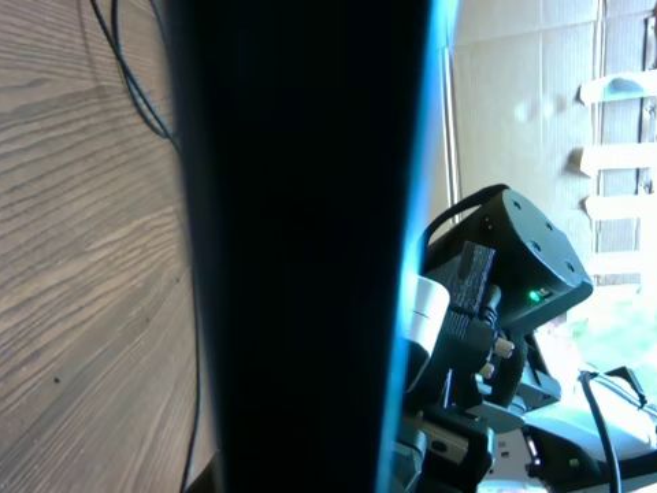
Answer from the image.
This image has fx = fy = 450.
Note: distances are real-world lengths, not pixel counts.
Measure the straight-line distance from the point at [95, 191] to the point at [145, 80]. The distance of the point at [95, 191] from the point at [145, 80] is about 0.180 m.
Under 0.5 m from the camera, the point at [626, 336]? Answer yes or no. no
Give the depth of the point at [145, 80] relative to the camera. From the viewpoint of this photo, the point at [145, 80] is 0.457 m away.
